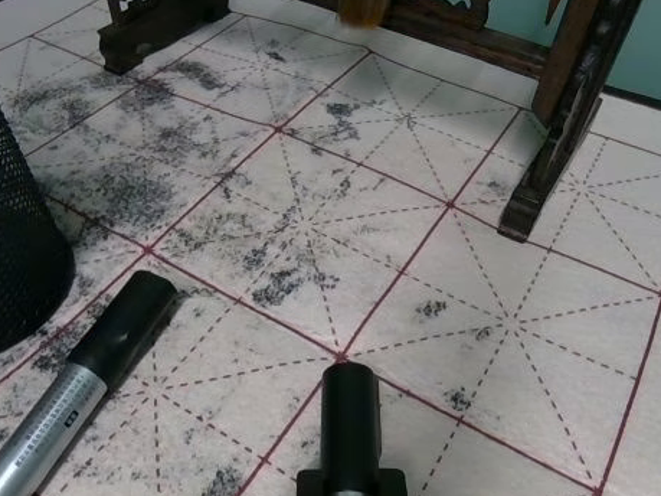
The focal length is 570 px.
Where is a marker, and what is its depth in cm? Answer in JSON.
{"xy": [111, 349], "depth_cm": 19.9}
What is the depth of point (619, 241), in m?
0.254
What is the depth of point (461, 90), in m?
0.328
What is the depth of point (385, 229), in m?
0.256
